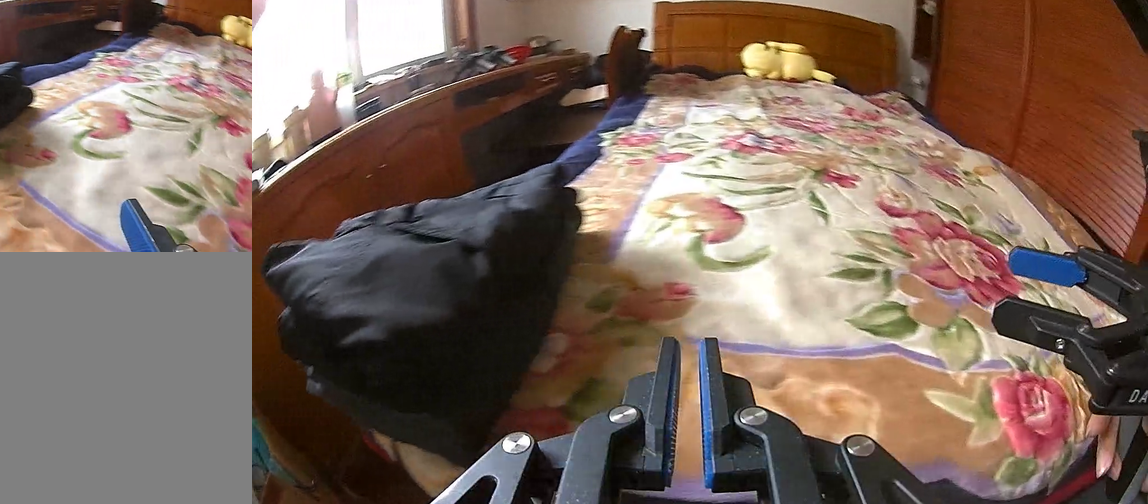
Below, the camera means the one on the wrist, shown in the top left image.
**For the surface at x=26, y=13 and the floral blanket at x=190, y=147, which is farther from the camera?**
The surface at x=26, y=13

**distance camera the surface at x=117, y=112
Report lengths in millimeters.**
Around 570 mm

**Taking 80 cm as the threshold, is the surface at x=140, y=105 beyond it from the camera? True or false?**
False

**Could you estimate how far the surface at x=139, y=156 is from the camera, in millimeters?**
Around 437 mm

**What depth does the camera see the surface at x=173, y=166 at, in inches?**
Around 16.7 in

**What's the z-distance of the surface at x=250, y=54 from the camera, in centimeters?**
Around 136.3 cm

